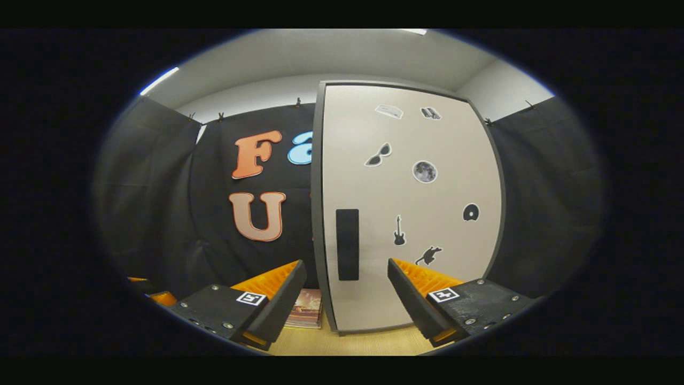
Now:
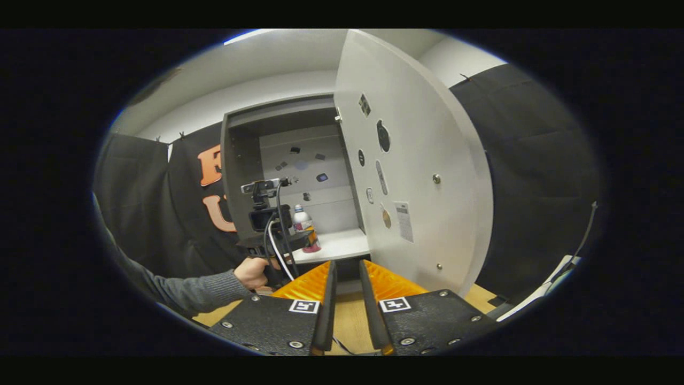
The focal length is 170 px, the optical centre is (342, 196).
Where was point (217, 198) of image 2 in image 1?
[250, 197]
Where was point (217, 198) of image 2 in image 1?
[249, 197]
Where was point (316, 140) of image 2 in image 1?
hidden
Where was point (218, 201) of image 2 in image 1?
[250, 201]
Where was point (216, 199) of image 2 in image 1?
[248, 198]
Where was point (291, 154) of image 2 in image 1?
hidden
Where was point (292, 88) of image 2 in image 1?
hidden
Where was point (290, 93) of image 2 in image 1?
hidden
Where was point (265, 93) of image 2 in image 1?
hidden
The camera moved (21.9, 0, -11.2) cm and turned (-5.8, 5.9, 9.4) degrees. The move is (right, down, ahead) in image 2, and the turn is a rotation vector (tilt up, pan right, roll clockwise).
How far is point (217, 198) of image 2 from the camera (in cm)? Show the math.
In image 1: (249, 197)
Lens distortion: too large to triangulate
Estimated depth ~ 84.7 cm
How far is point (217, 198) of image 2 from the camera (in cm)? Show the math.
In image 1: (249, 197)
Lens distortion: too large to triangulate
Estimated depth ~ 84.6 cm
